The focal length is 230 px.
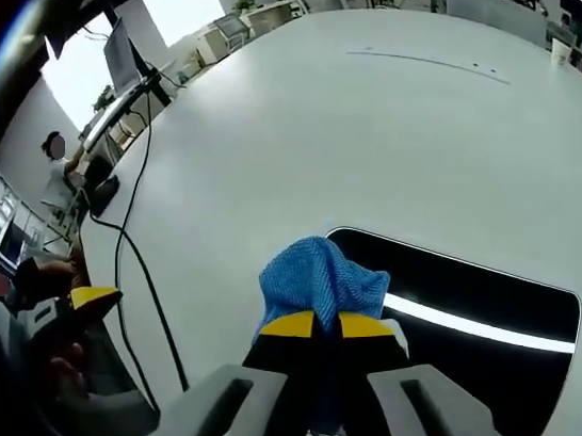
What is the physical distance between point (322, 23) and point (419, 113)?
66.6cm

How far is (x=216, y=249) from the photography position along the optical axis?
195 millimetres

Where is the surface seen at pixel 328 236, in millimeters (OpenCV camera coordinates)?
(27, 13, 161)

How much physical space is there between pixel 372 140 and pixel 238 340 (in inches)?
8.46

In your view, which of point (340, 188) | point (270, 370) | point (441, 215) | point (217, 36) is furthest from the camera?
point (217, 36)

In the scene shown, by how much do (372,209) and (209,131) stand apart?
0.913 ft

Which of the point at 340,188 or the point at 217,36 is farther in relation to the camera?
the point at 217,36

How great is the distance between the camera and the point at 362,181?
0.595 ft

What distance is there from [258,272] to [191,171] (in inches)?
7.29

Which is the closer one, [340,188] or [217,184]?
[340,188]

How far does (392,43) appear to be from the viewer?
332 millimetres

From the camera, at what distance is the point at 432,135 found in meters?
0.181

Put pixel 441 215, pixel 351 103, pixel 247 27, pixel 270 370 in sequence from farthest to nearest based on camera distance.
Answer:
pixel 247 27 > pixel 351 103 > pixel 441 215 > pixel 270 370

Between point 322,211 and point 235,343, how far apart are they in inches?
4.95

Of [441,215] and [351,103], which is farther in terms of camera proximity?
[351,103]

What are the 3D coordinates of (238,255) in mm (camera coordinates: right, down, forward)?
(-45, 32, 185)

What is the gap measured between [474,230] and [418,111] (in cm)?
15.6

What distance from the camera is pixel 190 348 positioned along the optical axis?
155 millimetres

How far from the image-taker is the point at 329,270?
0.111 m

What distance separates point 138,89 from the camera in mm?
571

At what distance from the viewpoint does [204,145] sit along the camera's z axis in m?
0.300

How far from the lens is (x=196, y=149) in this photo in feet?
0.992

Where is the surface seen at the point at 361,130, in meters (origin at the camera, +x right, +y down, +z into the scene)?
(0.073, -0.092, 0.213)
